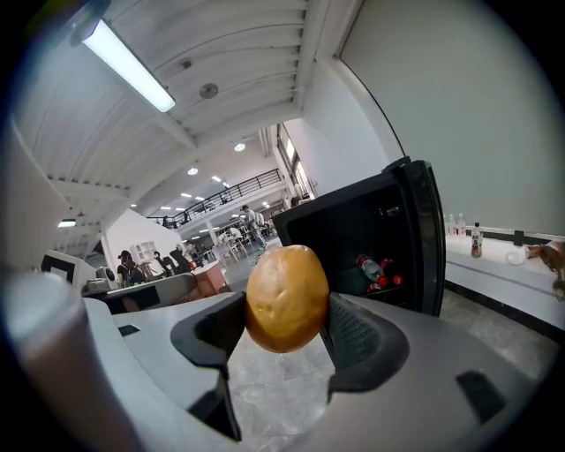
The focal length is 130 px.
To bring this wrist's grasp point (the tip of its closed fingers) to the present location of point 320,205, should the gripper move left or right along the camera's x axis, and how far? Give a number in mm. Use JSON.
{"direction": "right", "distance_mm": 106}

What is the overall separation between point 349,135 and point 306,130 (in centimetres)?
134.2

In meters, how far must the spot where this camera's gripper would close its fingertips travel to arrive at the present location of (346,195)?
0.307

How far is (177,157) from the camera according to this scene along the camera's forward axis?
1.958m

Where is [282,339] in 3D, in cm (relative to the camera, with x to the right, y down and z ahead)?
(-0.1, 7.5, 7.3)

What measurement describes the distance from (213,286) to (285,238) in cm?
211.8

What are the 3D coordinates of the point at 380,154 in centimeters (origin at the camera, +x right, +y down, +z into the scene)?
(94.3, -71.8, 105.9)

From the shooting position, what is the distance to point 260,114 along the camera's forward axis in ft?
6.599

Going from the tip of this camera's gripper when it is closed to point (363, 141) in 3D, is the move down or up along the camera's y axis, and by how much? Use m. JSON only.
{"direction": "up", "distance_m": 0.995}

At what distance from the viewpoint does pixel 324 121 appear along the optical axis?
166.9cm

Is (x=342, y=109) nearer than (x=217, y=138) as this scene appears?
Yes

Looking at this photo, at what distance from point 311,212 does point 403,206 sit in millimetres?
248

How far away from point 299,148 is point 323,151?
1.294 metres

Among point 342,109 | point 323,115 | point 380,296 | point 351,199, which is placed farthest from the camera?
point 323,115

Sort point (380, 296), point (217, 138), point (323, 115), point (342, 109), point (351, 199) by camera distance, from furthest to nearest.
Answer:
point (217, 138) > point (323, 115) > point (342, 109) > point (380, 296) > point (351, 199)

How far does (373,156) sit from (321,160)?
1.334 metres

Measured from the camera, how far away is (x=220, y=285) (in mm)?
2109

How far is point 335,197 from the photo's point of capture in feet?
1.105

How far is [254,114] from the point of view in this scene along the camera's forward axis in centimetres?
199.7

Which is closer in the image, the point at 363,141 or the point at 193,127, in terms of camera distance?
the point at 363,141

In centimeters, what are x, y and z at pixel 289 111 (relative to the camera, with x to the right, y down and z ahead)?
(8.3, -219.7, 206.3)

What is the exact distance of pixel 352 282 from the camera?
0.624 metres

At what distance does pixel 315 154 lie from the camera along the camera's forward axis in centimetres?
248.1

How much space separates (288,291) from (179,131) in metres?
2.608

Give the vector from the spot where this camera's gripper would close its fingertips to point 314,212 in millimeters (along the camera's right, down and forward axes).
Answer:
(92, -95, 263)

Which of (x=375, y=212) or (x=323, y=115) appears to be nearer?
(x=375, y=212)

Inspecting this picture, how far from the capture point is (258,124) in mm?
2055
